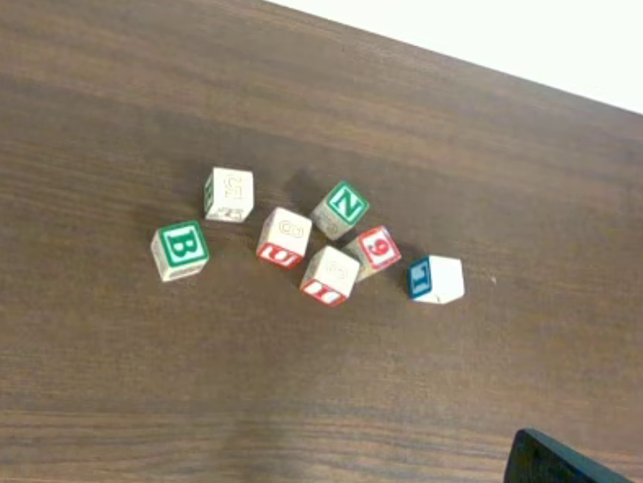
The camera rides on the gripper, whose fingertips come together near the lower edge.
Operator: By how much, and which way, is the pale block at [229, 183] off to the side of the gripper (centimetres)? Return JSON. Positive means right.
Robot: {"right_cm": -1.6}
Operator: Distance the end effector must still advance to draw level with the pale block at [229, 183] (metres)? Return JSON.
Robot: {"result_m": 0.309}
